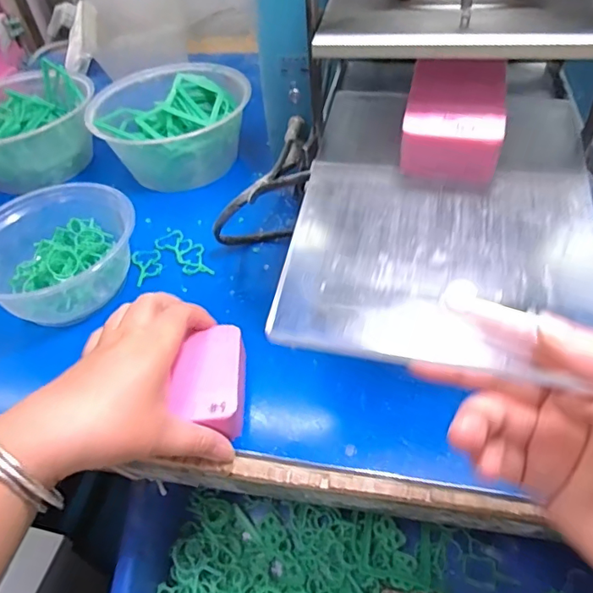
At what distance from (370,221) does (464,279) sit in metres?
0.054

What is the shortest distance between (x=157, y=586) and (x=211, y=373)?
186 millimetres

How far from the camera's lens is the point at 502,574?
0.382 m

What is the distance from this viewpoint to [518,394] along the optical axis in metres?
0.223

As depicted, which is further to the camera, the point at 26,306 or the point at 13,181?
the point at 13,181

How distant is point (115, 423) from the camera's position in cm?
27.9

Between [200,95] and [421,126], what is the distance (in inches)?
13.67

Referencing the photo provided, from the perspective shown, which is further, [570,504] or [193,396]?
[193,396]

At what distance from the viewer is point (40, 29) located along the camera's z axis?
2.672 feet

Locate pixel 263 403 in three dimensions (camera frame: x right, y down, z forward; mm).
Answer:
(-22, 71, 351)

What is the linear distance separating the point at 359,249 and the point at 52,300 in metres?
0.281

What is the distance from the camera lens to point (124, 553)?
14.32 inches

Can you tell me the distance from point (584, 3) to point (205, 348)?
288 mm

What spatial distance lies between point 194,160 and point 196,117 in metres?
0.043

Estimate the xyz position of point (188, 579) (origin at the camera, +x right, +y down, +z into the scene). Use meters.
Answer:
(-0.082, 0.211, 0.399)

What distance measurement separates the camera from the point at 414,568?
39.4 centimetres

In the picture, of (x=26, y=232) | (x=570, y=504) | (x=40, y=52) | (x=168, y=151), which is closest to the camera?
(x=570, y=504)

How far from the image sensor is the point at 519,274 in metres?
0.219

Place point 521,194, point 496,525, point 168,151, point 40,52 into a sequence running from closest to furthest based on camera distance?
point 521,194 < point 496,525 < point 168,151 < point 40,52

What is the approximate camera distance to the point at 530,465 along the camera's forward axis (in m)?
0.224

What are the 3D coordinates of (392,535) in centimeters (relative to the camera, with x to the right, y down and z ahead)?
(7.4, 18.2, 40.5)

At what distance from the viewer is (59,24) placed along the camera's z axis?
0.772m

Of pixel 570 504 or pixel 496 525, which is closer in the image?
pixel 570 504
